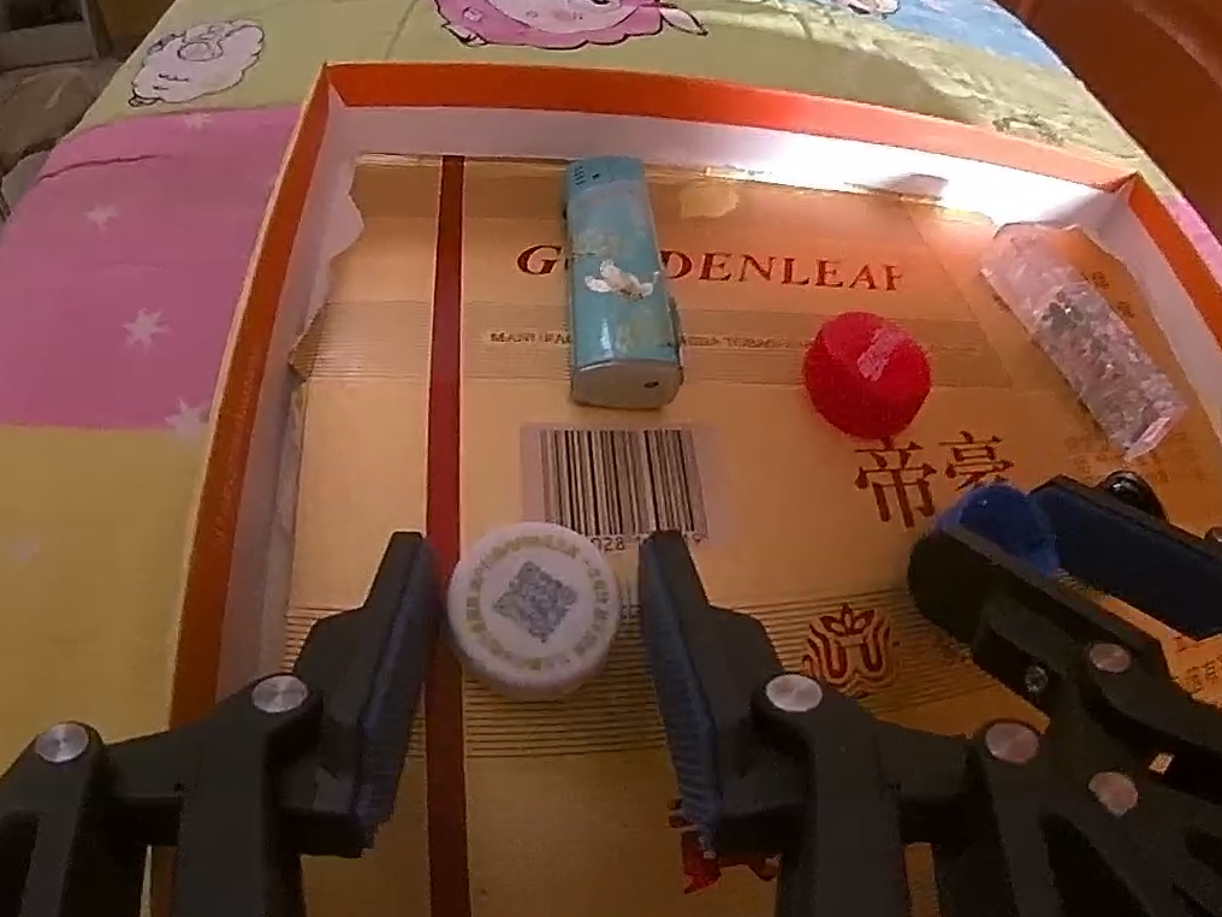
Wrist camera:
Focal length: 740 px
In camera coordinates, the white cap has a depth of eleven centimetres.
Measured across, the white cap comes to three centimetres.
The photo places the cartoon-print cloth at (11, 593) at a depth of eleven centimetres.
